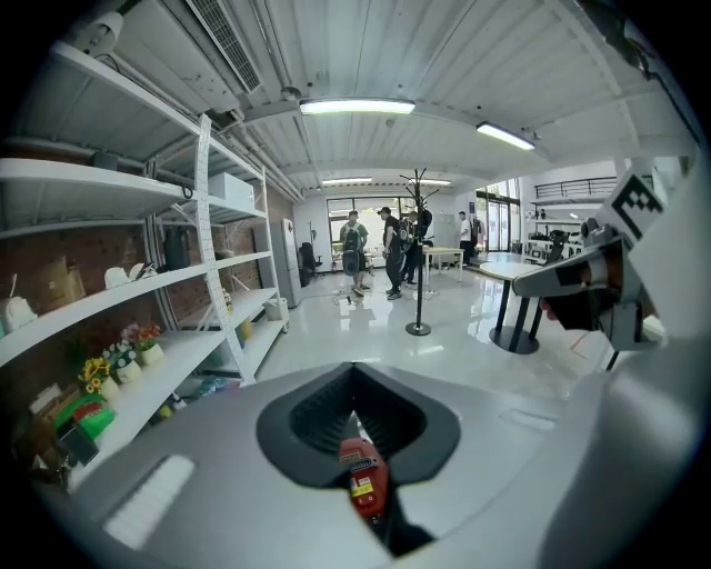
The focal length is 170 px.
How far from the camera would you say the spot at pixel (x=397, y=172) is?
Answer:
about 378.9 cm
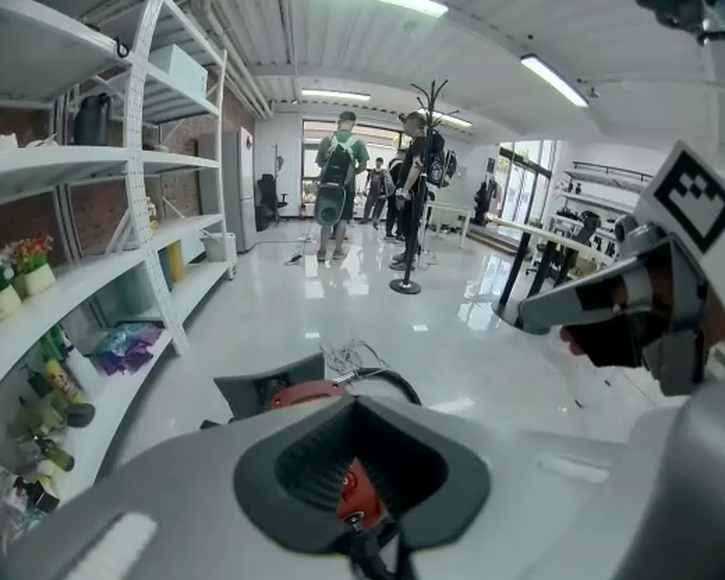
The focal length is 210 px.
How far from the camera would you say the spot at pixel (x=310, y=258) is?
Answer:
about 240.1 cm
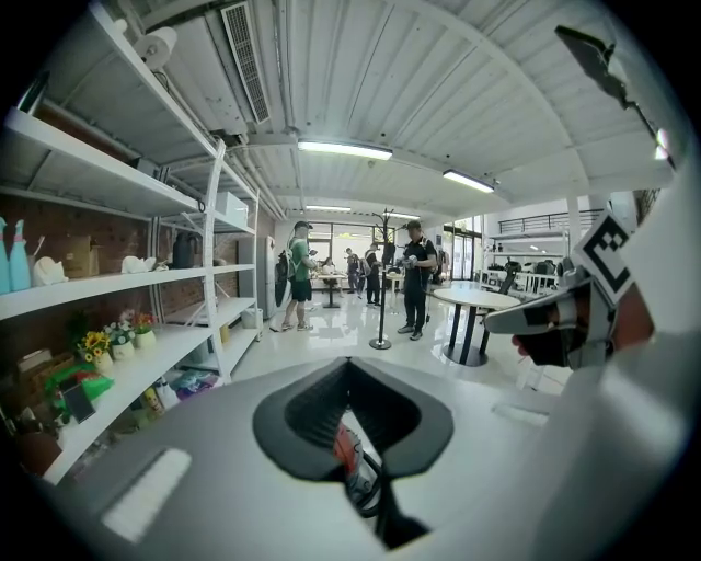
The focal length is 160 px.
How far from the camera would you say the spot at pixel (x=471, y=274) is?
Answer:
about 508.6 cm
